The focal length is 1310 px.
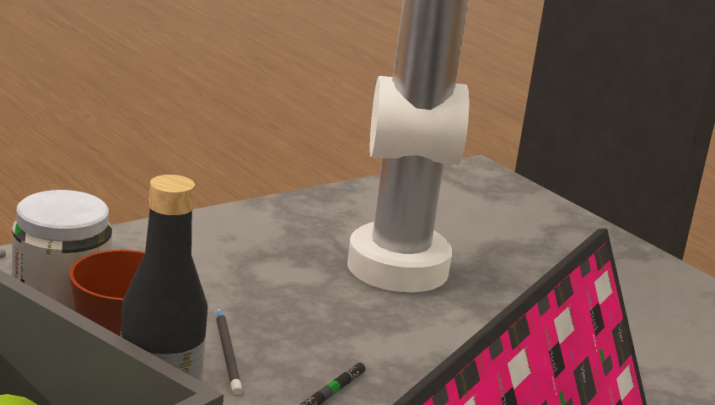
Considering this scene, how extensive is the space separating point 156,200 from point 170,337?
0.098 metres

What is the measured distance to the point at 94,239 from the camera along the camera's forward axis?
3.666ft

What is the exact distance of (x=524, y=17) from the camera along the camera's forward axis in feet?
16.740

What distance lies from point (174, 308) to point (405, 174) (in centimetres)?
40.6

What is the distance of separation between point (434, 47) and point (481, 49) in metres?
3.476

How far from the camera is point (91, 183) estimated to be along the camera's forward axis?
10.445 ft

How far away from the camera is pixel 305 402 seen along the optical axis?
1.064 m

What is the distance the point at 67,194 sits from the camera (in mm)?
1155

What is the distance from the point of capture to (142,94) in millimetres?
3802

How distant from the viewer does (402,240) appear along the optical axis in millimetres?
1278

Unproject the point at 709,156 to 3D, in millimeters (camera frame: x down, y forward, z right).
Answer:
(-136, 3866, 1041)

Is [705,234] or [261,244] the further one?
[705,234]

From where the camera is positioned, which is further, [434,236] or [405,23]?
[434,236]

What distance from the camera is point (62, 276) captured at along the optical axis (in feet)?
3.643

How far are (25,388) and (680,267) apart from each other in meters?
0.743

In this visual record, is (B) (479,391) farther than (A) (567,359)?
No

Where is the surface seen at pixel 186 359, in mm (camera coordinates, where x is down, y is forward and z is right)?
(110, 916, -120)

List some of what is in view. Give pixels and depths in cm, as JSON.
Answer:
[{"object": "bottle", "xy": [168, 283], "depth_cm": 89.5}]
